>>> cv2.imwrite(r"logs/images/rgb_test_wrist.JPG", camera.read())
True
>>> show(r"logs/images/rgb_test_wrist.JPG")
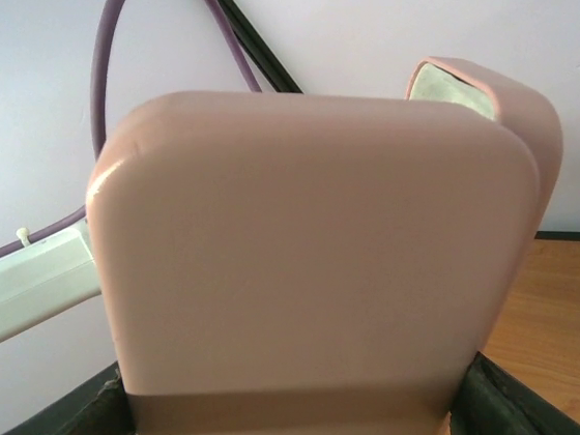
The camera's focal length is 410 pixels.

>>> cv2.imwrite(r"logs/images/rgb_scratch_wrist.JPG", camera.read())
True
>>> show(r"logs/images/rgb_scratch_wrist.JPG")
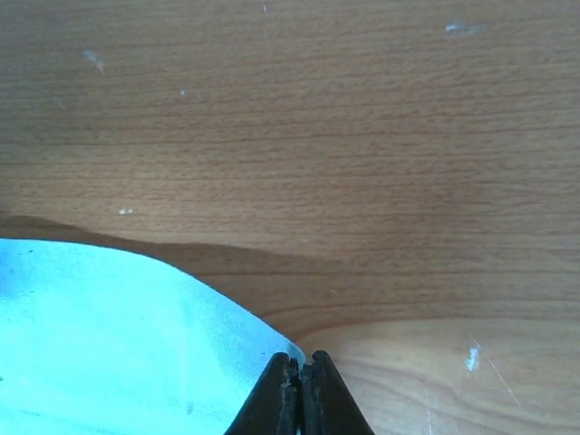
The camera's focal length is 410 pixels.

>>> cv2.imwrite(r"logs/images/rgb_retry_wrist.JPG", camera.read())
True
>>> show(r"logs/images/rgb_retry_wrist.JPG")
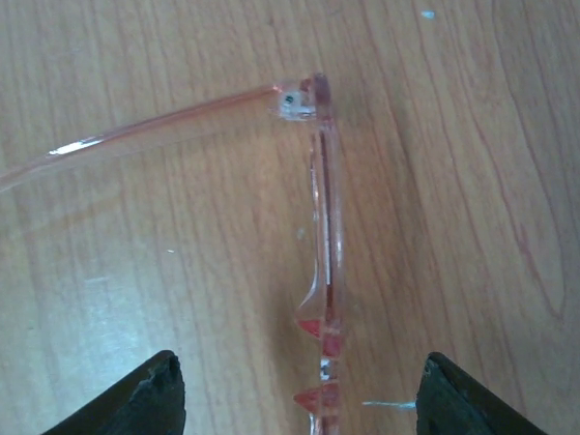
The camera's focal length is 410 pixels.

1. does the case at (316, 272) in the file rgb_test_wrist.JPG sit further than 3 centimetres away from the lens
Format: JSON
{"answer": true}
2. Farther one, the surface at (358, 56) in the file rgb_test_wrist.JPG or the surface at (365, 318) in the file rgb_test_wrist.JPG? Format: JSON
{"answer": "surface at (358, 56) in the file rgb_test_wrist.JPG"}
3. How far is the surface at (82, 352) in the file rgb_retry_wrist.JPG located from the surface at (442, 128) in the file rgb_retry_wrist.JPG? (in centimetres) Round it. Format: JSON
{"answer_cm": 14}
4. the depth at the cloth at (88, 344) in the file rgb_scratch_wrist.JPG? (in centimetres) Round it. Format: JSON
{"answer_cm": 13}
